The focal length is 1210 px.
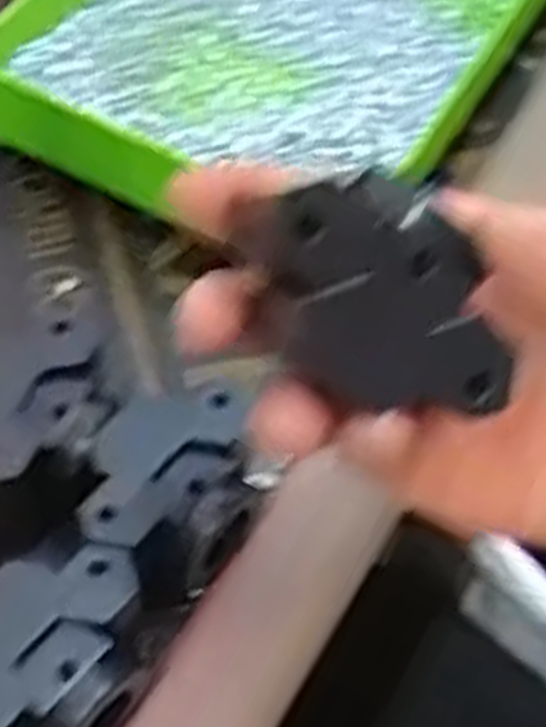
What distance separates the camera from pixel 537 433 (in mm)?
261

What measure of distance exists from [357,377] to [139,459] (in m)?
0.097

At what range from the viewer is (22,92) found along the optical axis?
0.383 m

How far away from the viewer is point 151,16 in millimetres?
442

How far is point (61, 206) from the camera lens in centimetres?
40.8

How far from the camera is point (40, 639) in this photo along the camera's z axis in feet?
0.909

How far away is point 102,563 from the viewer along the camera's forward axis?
11.34 inches

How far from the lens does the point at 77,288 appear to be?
387 millimetres

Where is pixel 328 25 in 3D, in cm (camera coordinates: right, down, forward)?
(2.0, -12.2, 44.1)

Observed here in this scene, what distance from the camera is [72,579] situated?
0.285m

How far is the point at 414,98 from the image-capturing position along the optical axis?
423mm

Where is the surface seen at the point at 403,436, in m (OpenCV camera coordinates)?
(0.024, 0.014, 0.231)

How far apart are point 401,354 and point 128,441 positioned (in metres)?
0.108

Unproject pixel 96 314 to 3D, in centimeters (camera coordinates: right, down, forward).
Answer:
(-5.6, -1.5, 37.9)
